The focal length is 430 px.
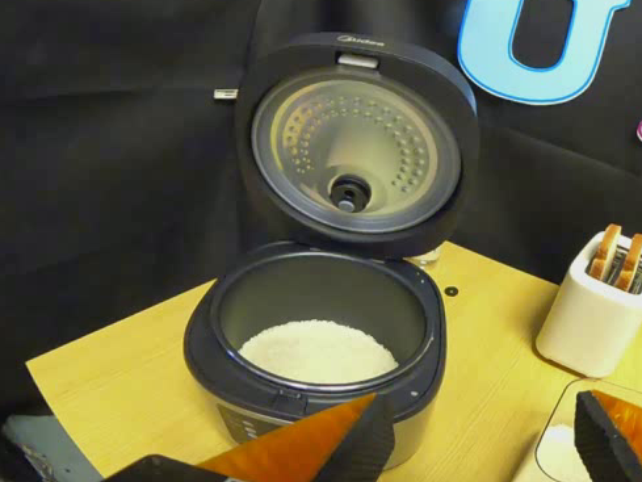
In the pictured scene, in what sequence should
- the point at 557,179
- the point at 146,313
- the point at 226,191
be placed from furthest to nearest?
the point at 226,191 → the point at 557,179 → the point at 146,313

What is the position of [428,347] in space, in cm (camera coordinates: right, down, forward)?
(8.4, 10.1, 33.1)

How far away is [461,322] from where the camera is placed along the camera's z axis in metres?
0.588

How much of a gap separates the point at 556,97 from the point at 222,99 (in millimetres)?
766

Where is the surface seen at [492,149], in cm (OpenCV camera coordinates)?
(32.5, -20.3, 73.8)

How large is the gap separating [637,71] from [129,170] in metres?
1.063

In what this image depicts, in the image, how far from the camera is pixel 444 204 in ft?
1.277

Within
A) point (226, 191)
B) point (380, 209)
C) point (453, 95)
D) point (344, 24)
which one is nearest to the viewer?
point (453, 95)

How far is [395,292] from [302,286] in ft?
0.348

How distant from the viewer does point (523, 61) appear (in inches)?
25.21

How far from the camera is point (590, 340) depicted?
1.435 feet

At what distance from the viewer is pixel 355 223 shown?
17.53 inches

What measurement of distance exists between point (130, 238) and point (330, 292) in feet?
2.262

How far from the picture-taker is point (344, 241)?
1.480 feet

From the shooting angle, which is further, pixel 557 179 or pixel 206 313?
pixel 557 179

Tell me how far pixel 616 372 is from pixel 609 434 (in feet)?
1.710

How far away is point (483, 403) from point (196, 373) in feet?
1.075

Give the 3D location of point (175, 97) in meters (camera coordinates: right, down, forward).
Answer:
(-0.367, -0.351, 0.894)

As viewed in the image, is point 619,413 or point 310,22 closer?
point 619,413

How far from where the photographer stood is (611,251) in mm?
446

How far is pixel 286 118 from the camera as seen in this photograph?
37.8 centimetres

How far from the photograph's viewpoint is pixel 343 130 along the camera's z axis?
372 millimetres

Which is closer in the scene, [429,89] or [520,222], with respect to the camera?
[429,89]
